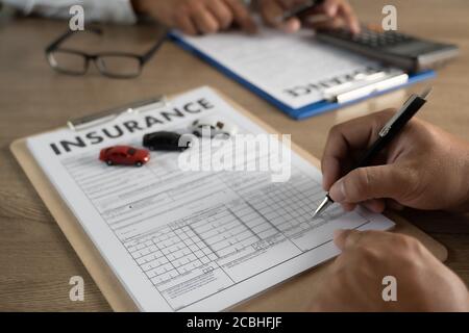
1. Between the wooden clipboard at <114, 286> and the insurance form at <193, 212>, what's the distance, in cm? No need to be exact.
About 11 centimeters apart.
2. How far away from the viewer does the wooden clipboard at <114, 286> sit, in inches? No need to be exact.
About 27 inches.
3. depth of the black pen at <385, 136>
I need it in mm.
I'd say 758 millimeters.
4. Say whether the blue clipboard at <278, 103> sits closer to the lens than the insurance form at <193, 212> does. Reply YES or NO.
NO
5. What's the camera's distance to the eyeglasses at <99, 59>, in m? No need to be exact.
Maybe 1.03 meters.
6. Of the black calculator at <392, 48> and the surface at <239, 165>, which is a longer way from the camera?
That's the black calculator at <392, 48>.
